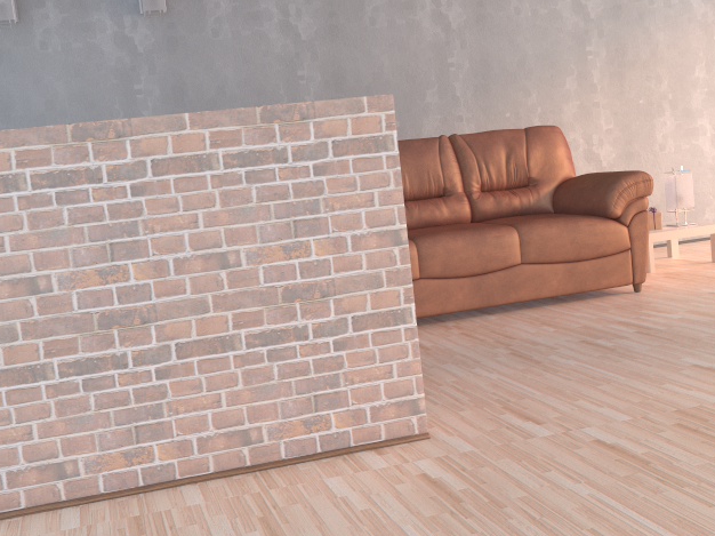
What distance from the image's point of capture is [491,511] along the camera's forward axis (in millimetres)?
2442

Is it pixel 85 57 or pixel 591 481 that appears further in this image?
pixel 85 57

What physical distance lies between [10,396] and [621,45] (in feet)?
18.5

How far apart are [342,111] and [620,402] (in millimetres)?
1311

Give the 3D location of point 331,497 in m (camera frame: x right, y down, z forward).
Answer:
(-0.07, 0.61, 2.67)

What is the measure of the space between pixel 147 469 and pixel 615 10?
5505 millimetres

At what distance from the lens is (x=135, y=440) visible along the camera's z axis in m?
2.89

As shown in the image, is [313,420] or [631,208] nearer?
[313,420]

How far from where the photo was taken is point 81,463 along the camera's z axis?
2848 millimetres

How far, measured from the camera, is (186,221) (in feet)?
9.44

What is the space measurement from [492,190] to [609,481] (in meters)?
3.57

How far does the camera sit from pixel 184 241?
288cm

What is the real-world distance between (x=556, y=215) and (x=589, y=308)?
2.11 feet

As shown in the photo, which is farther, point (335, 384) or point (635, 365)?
point (635, 365)

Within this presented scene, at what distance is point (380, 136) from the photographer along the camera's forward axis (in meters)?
3.02

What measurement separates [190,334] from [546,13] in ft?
16.2

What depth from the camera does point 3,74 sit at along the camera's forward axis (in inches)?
242

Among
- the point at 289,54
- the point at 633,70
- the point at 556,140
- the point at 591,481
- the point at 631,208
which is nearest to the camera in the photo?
the point at 591,481

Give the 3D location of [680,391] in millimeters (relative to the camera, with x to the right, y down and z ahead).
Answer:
(1070, 409, 3348)

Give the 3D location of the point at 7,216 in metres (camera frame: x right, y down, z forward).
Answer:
(-0.95, -0.14, 2.75)

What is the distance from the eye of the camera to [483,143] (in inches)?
236

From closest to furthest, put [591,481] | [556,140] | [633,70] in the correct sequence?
[591,481] → [556,140] → [633,70]

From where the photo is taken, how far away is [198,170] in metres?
2.88
